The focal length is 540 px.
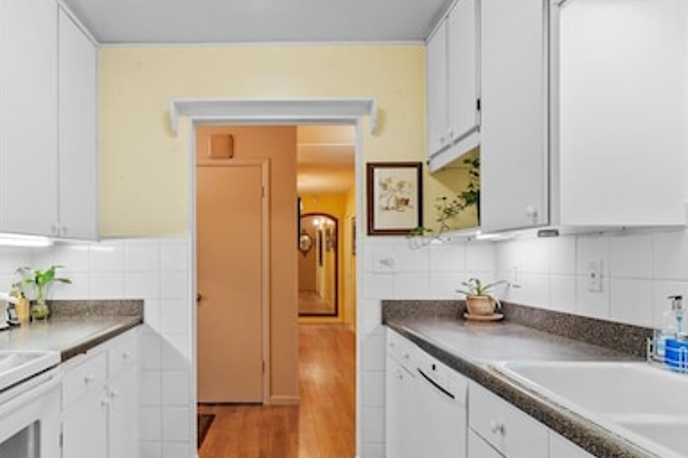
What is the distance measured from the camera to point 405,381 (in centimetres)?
255

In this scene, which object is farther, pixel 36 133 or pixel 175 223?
pixel 175 223

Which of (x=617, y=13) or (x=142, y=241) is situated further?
(x=142, y=241)

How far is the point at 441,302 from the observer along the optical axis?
304 centimetres

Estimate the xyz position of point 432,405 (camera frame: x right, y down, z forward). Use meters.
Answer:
(0.33, 0.68, 2.07)

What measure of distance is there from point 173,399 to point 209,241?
5.85ft

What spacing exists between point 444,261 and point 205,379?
235cm

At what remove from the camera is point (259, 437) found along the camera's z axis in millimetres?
3527

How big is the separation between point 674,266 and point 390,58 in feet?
6.42

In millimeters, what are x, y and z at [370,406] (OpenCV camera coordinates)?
(141, 1000, 2980)

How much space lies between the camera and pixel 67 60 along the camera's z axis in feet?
8.35

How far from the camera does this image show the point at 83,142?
2718 mm

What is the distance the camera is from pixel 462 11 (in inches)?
102

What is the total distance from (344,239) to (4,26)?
8.43 metres

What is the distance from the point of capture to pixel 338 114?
318cm

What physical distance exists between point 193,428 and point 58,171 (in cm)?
156

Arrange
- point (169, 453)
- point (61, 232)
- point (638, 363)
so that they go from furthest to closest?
point (169, 453) → point (61, 232) → point (638, 363)

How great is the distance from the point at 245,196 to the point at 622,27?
3232mm

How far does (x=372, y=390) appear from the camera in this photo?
9.82 feet

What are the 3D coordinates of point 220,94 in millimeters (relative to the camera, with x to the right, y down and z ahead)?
(-711, -751, 3049)

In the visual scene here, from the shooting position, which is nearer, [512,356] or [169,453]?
[512,356]

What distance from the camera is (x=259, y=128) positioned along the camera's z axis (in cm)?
456

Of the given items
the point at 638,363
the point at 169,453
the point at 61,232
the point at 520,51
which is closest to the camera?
the point at 638,363
